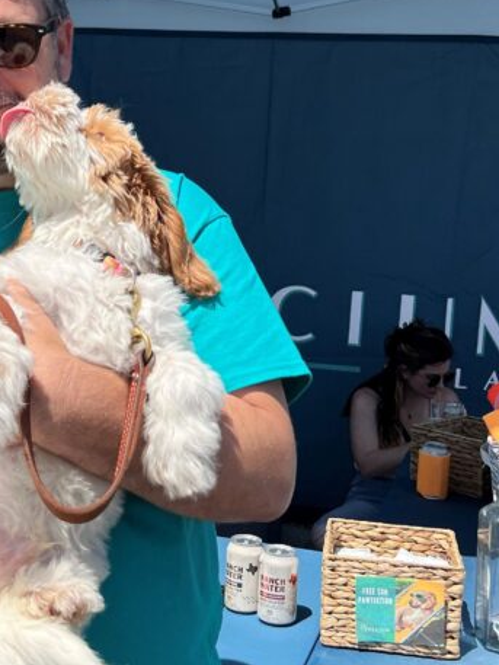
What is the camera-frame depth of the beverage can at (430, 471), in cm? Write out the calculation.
Edges: (434, 442), (431, 499)
Actual span parallel to the image plane ≈ 23.0 cm
Span in the image = √((434 - 431)² + (499 - 442)²) = 57 px
Focal length ≈ 910 px
Distance = focal length × actual span / span in the image = 910 × 23.0 / 57 = 367.2 cm
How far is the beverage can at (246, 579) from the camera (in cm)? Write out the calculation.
Edges: (246, 533), (238, 613)
Actual span parallel to the image plane ≈ 22.2 cm
Span in the image = √((246 - 238)² + (613 - 533)²) = 80 px
Distance = focal length × actual span / span in the image = 910 × 22.2 / 80 = 252.5 cm
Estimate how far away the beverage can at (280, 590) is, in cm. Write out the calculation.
Edges: (278, 544), (276, 626)
Actual span parallel to the image plane ≈ 21.9 cm
Span in the image = √((278 - 276)² + (626 - 544)²) = 82 px
Distance = focal length × actual span / span in the image = 910 × 21.9 / 82 = 243.0 cm
